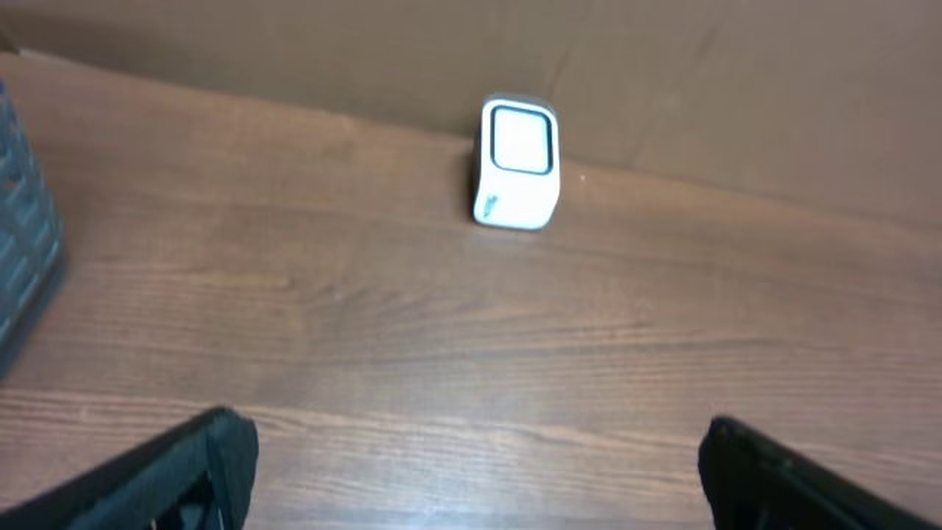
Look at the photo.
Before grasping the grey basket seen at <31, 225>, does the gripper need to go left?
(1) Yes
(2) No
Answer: 1
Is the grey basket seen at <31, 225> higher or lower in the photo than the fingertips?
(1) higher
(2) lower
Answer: 1
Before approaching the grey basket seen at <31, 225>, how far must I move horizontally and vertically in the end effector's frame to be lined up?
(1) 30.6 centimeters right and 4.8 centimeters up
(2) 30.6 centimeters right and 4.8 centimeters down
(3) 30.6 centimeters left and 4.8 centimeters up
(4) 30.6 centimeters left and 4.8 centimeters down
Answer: 4
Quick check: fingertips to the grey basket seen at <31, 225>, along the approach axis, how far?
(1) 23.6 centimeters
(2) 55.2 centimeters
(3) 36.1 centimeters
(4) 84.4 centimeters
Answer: 1
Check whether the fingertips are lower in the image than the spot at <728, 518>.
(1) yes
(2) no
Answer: 2
